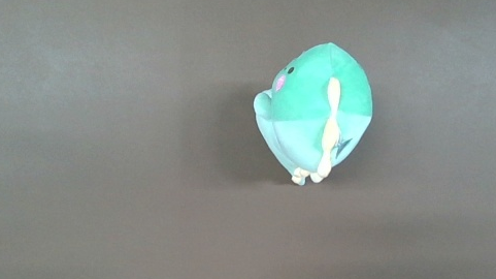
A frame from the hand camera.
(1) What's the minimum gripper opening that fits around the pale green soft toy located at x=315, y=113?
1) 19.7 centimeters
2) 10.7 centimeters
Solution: 2) 10.7 centimeters
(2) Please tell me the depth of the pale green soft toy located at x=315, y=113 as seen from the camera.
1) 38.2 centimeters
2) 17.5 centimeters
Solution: 1) 38.2 centimeters
